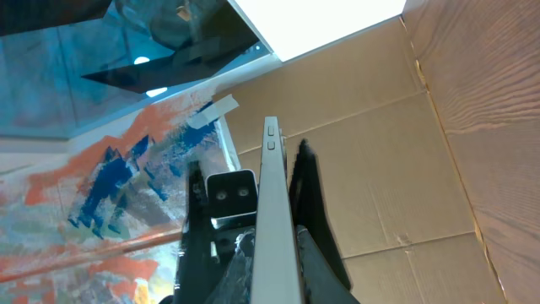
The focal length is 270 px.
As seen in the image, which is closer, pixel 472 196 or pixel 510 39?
pixel 510 39

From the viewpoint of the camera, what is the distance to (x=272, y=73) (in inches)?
32.99

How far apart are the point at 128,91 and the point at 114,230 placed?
0.534m

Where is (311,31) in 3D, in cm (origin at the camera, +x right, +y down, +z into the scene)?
(11.8, -31.7, 72.6)

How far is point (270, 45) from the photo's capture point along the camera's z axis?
75.6 cm

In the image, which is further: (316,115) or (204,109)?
(204,109)

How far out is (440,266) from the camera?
2.319 ft

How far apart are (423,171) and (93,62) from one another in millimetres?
891

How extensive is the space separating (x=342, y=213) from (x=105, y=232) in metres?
0.896

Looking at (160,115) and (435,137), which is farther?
(160,115)

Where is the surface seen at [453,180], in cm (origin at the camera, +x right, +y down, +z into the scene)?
(47.5, 7.5, 69.3)

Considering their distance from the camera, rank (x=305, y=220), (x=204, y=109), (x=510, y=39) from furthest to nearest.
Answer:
(x=204, y=109), (x=510, y=39), (x=305, y=220)

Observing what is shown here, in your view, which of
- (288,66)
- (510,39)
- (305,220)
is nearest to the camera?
(305,220)

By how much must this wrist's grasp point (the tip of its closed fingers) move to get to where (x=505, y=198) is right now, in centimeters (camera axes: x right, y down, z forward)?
(43.7, 5.2, 40.1)

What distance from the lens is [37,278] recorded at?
1171mm

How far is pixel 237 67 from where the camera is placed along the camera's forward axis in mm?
873

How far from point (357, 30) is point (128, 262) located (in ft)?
3.637

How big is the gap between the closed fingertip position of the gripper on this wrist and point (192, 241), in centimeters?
7.9

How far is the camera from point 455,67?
522 mm

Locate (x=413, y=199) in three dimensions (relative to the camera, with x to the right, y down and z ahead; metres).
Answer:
(0.389, 0.130, 0.723)

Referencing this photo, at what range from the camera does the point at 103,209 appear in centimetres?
104.9

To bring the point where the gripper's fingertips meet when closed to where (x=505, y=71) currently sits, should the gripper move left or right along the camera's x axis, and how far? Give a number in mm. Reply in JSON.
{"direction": "right", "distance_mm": 336}

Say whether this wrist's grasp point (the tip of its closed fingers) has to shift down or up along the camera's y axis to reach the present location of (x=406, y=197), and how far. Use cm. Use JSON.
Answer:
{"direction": "down", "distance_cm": 8.9}

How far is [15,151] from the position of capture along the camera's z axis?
38.40 inches

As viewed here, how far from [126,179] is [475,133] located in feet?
3.475

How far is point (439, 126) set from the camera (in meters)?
0.700

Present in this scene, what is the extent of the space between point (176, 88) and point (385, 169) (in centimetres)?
71.1
